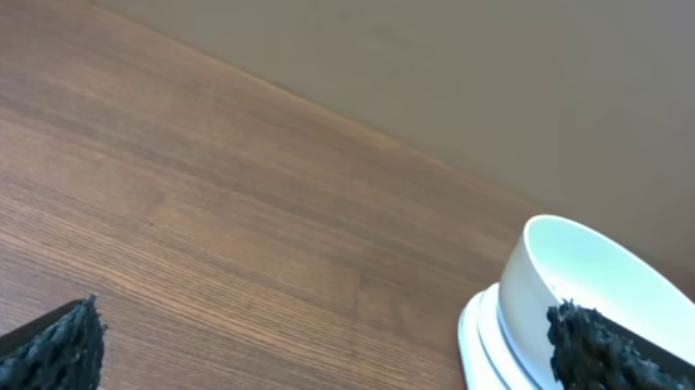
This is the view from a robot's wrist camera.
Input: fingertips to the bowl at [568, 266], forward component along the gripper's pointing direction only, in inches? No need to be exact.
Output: about 10 inches
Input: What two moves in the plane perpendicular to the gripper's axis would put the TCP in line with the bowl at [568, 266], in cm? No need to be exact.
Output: 19 centimetres to the right, 18 centimetres down
